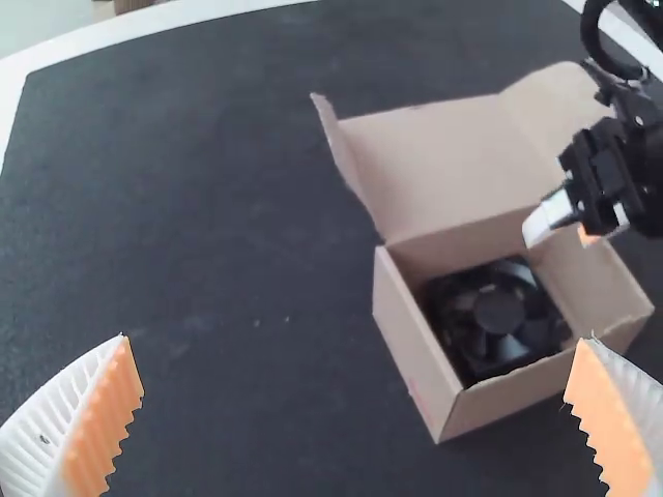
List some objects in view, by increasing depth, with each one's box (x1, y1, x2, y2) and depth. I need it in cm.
- open cardboard box: [313, 62, 653, 442]; 43.2 cm
- black cooling fan: [423, 258, 571, 386]; 43.6 cm

